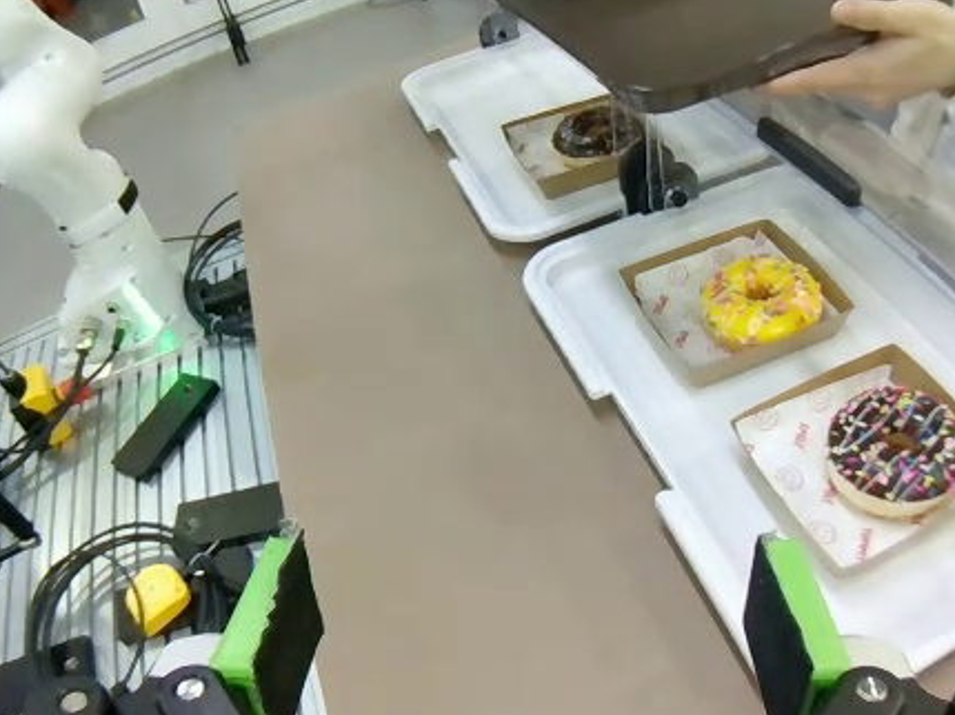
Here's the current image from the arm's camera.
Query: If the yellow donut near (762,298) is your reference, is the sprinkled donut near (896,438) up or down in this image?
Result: down
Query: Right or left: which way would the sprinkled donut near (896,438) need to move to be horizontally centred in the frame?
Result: left
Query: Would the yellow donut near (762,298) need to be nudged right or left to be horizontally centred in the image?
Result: left
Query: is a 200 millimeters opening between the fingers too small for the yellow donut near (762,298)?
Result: no
